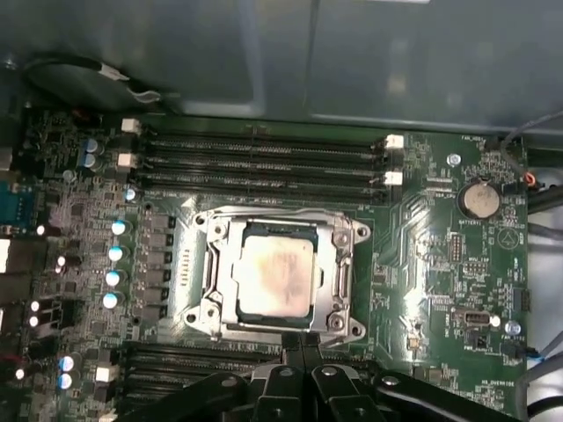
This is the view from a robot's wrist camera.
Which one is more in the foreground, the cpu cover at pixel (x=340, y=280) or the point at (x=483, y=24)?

point at (x=483, y=24)

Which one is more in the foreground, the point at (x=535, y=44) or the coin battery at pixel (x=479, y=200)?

point at (x=535, y=44)

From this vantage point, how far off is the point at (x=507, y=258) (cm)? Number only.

19.9

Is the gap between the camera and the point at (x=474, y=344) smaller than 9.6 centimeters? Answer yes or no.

No.

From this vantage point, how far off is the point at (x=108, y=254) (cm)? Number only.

19.4

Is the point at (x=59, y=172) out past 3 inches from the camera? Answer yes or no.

Yes.

